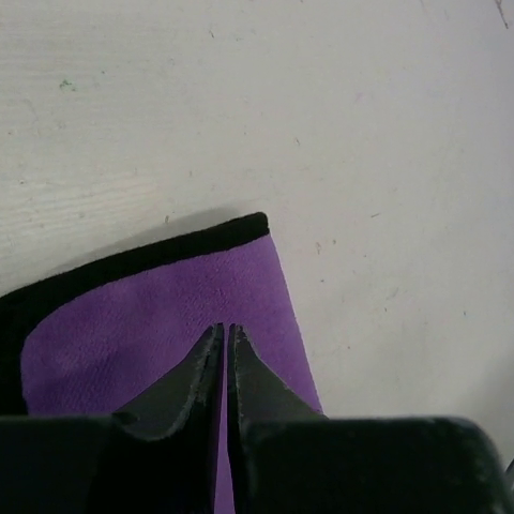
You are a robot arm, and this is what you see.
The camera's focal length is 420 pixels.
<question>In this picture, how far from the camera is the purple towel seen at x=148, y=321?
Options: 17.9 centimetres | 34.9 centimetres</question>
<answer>17.9 centimetres</answer>
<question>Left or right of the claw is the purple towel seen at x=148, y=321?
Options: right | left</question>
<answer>left</answer>
